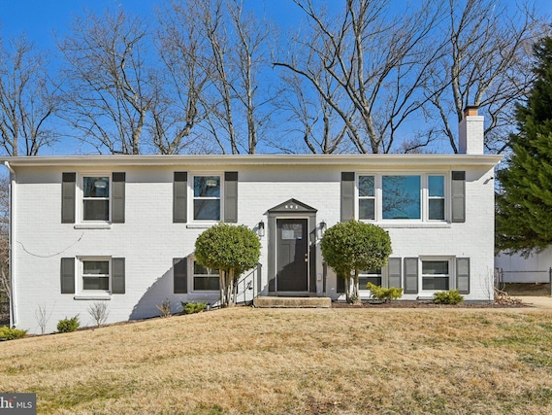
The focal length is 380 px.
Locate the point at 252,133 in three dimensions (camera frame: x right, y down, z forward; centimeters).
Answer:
(-126, -401, 2090)

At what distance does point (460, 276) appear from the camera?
10742mm

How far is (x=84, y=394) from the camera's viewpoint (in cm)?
520

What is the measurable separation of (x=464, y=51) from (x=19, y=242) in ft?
69.4

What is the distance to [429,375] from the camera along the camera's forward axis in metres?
5.39

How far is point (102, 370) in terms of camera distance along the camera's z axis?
613 centimetres

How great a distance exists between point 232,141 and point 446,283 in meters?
13.9

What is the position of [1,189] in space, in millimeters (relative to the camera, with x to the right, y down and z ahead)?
(-11797, -793, 16624)

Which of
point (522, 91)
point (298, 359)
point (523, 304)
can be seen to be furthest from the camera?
point (522, 91)

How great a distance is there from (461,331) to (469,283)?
3783 mm

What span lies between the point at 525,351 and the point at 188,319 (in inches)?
273

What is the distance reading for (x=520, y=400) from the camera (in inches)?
179

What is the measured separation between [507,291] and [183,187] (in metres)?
14.3

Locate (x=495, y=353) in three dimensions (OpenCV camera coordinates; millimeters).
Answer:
(3577, 2373, 6233)

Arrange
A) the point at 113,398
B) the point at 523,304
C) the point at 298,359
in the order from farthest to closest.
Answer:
the point at 523,304
the point at 298,359
the point at 113,398

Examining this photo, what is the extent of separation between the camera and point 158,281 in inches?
432

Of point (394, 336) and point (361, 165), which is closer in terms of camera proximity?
point (394, 336)

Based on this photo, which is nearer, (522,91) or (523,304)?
(523,304)

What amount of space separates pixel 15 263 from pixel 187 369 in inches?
312

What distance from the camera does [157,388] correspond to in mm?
5261

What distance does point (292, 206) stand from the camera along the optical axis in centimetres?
1096

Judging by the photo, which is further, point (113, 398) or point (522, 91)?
point (522, 91)

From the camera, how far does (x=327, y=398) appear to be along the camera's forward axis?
4787 mm
